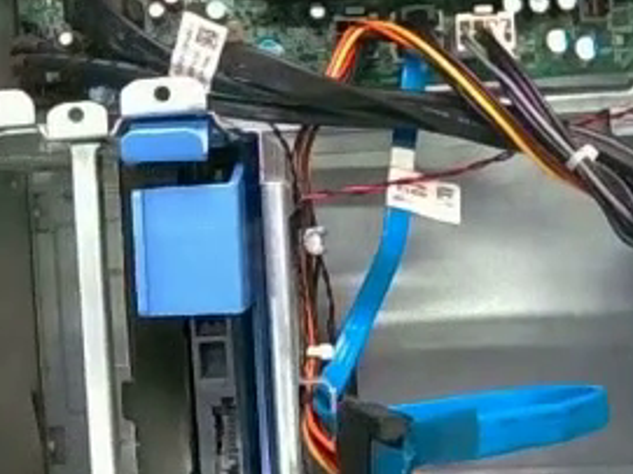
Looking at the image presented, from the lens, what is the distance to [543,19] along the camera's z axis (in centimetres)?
32.0

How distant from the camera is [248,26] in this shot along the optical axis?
32.4cm

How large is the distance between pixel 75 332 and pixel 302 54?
13.2cm

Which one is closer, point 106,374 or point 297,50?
point 106,374

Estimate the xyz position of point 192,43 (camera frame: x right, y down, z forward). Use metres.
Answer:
(-0.034, -0.053, 0.253)

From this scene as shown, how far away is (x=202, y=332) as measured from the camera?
7.54 inches

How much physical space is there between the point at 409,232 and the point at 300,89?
0.101 m

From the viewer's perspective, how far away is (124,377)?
196 mm

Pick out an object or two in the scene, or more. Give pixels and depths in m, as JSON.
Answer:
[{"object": "disk", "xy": [220, 430], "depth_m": 0.193}]

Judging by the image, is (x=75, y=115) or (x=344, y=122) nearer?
(x=75, y=115)

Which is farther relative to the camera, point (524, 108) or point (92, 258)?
point (524, 108)

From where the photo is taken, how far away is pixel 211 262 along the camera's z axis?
186 mm

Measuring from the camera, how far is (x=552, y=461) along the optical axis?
0.347 metres

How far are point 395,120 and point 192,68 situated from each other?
6.1 centimetres

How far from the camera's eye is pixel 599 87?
326 millimetres

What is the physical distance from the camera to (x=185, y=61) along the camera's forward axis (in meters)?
0.258

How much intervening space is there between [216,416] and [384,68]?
0.151 metres

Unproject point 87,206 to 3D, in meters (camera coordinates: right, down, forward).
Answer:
(-0.047, -0.006, 0.189)
